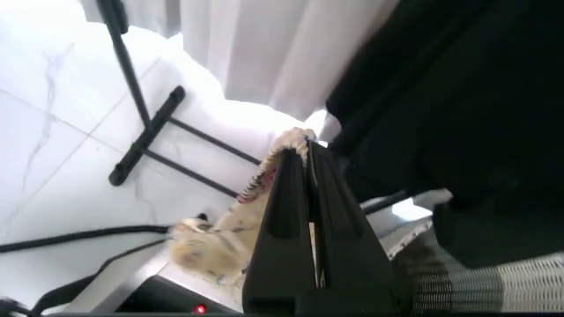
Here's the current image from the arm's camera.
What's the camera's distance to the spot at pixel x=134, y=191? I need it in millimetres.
885 millimetres

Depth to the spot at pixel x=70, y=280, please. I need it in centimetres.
75.6 centimetres

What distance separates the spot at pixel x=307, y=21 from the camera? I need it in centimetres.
70.9 centimetres

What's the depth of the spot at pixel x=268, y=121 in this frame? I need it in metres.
1.070 metres

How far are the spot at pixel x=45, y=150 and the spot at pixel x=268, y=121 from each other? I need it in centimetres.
71.6 centimetres

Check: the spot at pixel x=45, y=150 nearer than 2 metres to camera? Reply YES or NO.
YES

